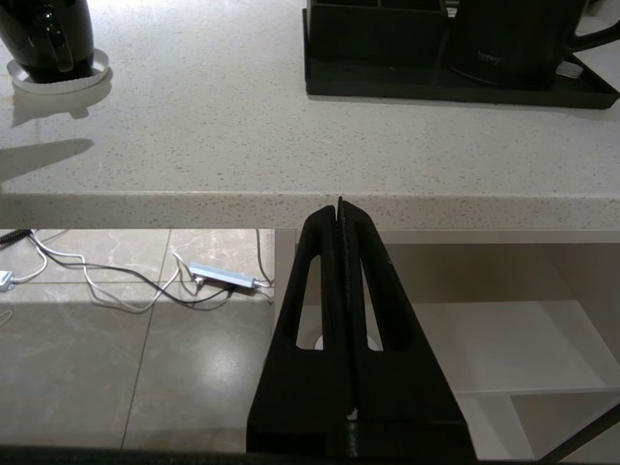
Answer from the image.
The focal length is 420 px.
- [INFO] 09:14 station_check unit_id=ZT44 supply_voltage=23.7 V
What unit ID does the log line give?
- The unit ID in the log line is ZT44.
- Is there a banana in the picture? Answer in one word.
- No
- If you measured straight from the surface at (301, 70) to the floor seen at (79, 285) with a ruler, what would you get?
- 45 inches
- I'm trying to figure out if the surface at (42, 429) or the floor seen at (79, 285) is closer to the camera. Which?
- The surface at (42, 429)
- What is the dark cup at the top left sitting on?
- The dark cup is sitting on a round white coaster.
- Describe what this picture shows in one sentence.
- A black gripper points toward a pale speckled countertop holding a dark cup and a black tray, with cables and a power strip on the tiled floor below and white shelving to the right.
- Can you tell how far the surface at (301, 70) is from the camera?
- 18 inches
